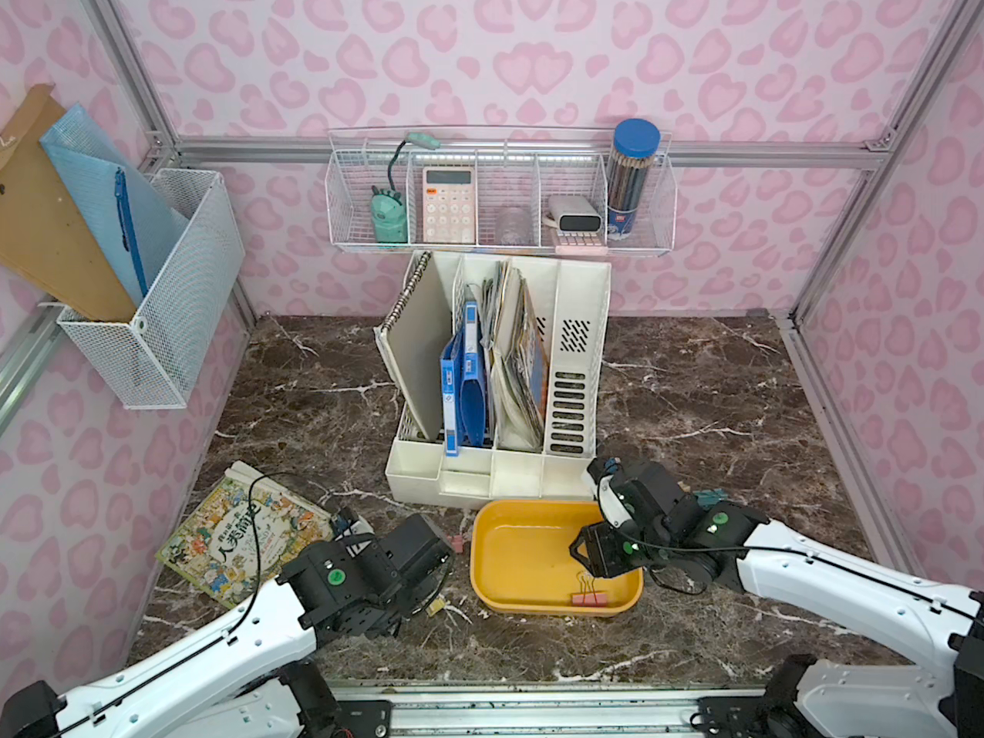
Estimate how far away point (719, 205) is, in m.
1.071
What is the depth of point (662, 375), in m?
1.135
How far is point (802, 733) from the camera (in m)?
0.648
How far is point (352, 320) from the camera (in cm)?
123.4
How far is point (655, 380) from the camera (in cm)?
112.3
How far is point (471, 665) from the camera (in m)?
0.804
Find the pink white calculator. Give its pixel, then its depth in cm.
(448, 203), 96.8 cm
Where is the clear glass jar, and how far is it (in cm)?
(513, 225), 97.2 cm
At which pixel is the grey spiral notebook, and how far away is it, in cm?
(412, 331), 83.1 cm
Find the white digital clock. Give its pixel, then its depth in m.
(572, 217), 0.901 m
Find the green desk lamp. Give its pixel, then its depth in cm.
(389, 213), 92.4 cm
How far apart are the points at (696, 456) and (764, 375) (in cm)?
25.1
